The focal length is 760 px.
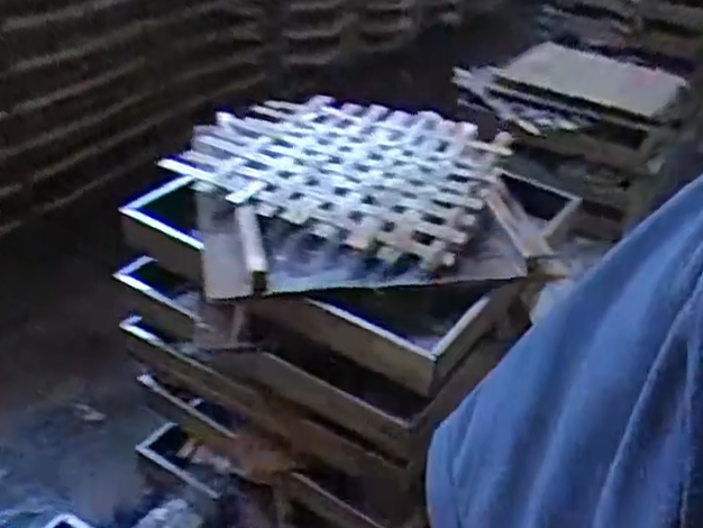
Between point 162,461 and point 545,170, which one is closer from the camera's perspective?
point 162,461

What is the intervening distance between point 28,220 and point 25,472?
60.6 cm

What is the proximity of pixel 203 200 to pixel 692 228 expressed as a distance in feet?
3.02

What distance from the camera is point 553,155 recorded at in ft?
6.71

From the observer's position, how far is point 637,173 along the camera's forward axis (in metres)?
2.27

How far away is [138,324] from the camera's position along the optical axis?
119.7 centimetres

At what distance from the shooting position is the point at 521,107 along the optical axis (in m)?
2.02

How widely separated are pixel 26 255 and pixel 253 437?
1001mm

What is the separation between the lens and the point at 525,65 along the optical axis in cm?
218.5

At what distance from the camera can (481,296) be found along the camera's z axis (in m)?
1.04

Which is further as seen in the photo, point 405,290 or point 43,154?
point 43,154

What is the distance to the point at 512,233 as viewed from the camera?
1.11 meters

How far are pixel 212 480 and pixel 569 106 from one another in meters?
1.40

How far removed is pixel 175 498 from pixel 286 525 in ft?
0.70

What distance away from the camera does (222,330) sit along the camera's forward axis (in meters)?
1.02

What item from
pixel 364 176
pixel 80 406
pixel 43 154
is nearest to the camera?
pixel 364 176

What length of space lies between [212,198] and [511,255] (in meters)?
0.43

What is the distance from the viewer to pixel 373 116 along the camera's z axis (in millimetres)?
1369

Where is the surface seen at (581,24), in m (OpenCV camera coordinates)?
(0.702, -0.732, 2.338)

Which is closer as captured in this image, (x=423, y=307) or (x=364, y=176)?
(x=423, y=307)

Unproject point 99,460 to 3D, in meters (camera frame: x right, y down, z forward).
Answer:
(-0.647, 0.503, 1.940)

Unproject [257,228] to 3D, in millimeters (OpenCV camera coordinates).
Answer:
(-129, -48, 1045)

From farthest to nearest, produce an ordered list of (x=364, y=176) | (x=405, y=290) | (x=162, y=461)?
(x=162, y=461) → (x=364, y=176) → (x=405, y=290)
